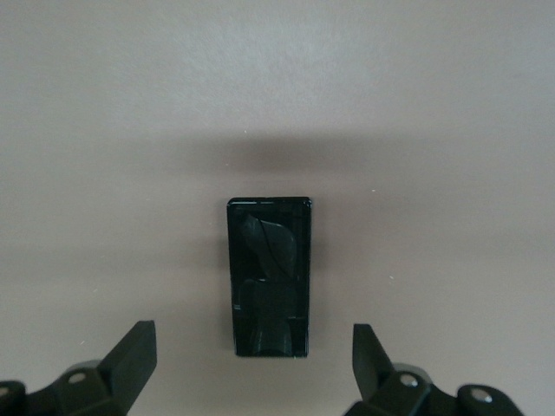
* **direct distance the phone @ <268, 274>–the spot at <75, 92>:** 216mm.
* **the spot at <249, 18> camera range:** 249mm.
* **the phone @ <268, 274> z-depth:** 298mm.
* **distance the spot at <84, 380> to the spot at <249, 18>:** 247mm.
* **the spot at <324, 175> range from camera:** 285mm.
